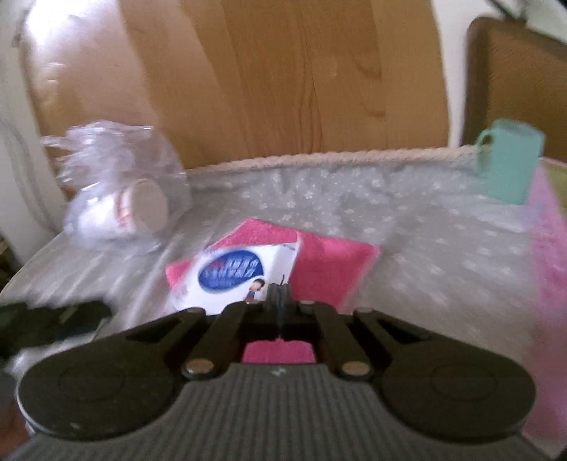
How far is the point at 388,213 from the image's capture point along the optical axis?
28.9 cm

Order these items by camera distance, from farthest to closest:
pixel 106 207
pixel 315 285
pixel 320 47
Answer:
pixel 106 207
pixel 320 47
pixel 315 285

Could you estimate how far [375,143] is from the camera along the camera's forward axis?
1.094 ft

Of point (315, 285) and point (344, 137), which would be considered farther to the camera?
point (344, 137)

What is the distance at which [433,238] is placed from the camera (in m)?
0.236

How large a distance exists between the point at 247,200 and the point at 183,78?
8.01 inches

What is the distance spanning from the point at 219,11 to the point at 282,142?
20.6 cm

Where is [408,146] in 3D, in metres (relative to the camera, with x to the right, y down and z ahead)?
(0.182, -0.114, 0.325)

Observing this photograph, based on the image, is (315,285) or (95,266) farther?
(95,266)

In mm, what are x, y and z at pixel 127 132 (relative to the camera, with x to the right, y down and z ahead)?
(-229, -145, 336)

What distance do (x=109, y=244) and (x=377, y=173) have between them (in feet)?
1.358

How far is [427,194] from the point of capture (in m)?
0.307

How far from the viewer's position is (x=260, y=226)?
0.310 m

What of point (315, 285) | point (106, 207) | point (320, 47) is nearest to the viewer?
point (315, 285)

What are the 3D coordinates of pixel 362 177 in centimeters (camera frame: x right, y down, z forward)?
(11.9, -7.1, 35.4)

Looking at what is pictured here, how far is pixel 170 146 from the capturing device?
34.9 cm

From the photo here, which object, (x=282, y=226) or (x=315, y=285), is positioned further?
(x=282, y=226)

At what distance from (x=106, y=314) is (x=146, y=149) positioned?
24.1cm

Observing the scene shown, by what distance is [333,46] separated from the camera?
0.264 meters

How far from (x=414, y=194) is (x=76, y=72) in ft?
1.938

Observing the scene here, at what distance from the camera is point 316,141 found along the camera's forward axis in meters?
0.347

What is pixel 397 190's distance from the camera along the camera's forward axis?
0.329 m

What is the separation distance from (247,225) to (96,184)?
249mm
